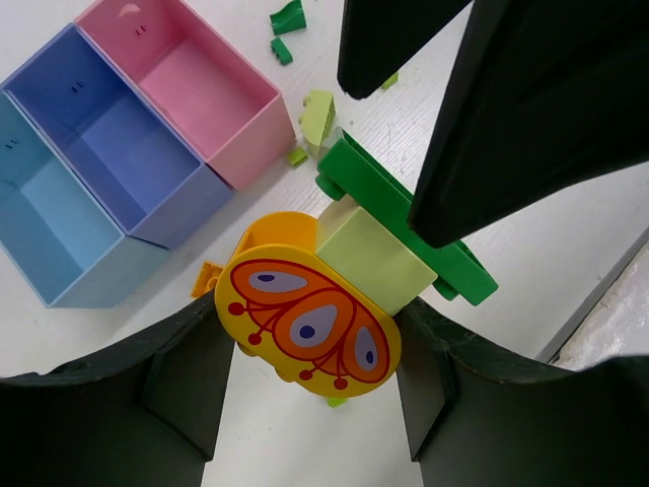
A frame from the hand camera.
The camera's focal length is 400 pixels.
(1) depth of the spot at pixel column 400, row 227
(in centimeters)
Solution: 10.8 centimeters.
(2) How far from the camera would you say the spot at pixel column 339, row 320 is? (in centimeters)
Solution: 11.9 centimeters.
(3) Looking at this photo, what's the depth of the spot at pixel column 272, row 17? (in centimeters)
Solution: 36.7 centimeters.
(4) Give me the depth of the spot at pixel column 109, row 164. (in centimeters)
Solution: 36.1 centimeters.
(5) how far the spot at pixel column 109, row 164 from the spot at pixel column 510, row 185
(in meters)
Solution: 0.376 meters.
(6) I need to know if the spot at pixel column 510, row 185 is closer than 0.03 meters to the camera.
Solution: Nope.
